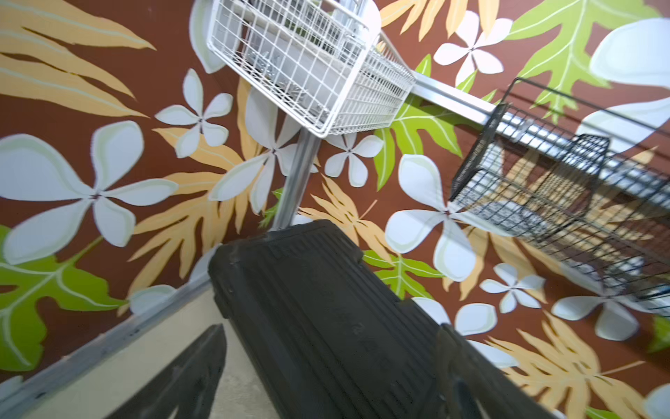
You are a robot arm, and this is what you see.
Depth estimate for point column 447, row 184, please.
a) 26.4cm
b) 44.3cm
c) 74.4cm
b

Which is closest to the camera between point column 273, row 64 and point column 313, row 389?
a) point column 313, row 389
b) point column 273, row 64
b

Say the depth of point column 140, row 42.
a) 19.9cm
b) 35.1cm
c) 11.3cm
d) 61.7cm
a

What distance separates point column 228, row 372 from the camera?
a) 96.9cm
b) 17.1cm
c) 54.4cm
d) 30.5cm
d

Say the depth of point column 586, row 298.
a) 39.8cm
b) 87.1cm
a

